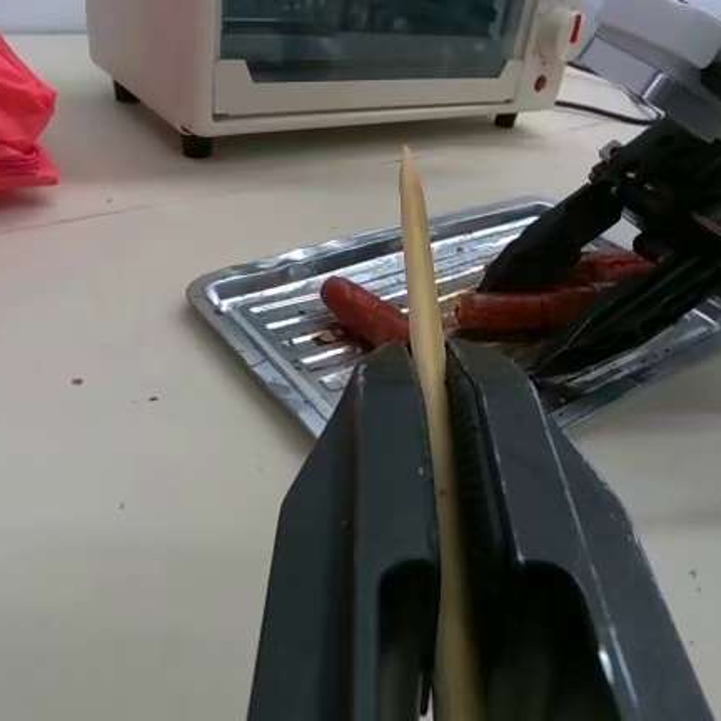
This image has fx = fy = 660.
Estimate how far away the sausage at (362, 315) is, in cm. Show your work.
True span ≈ 1.6 cm
Endpoints: (353, 330), (376, 296)
Apparent span = sqrt((376 - 353)^2 + (330 - 296)^2) = 41 px
Distance from the camera = focal length * true span / apparent span = 660 * 1.6 / 41 = 25.8 cm
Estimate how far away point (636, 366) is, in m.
0.262
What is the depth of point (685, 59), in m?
0.201
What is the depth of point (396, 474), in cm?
6.5
